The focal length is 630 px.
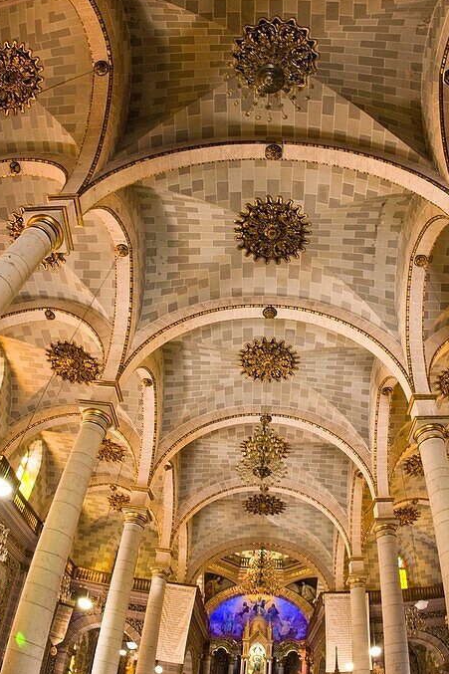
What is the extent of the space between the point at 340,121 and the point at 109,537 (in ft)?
71.8

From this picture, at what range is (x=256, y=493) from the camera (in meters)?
25.9

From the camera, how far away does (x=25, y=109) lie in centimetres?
1296

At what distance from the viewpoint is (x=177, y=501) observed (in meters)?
24.0

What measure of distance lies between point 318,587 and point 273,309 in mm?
23530

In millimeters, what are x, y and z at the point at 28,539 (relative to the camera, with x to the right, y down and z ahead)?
(-6797, 7000, 22888)

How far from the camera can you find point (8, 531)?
70.2 feet

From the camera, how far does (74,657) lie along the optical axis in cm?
2708

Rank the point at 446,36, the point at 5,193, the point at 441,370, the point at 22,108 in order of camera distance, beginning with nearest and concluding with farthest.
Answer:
the point at 446,36
the point at 22,108
the point at 5,193
the point at 441,370

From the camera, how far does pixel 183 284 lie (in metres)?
16.6

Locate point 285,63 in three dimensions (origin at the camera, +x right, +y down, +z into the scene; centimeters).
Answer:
(120, -538, 1211)

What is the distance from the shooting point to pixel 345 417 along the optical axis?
19520 mm

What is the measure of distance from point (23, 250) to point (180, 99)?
17.0 feet

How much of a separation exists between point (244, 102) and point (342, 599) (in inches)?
644

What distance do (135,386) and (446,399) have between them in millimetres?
9554

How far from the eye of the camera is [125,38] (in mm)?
12201

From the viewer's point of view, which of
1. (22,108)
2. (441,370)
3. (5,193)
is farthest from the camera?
(441,370)

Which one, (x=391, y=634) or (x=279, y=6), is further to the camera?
(x=391, y=634)

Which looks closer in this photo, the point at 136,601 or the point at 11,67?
the point at 11,67

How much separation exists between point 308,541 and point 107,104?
21379 millimetres

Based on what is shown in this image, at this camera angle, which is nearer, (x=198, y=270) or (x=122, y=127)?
(x=122, y=127)

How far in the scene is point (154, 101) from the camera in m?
13.0

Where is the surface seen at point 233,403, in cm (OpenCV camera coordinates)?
(31, 215, 2084)
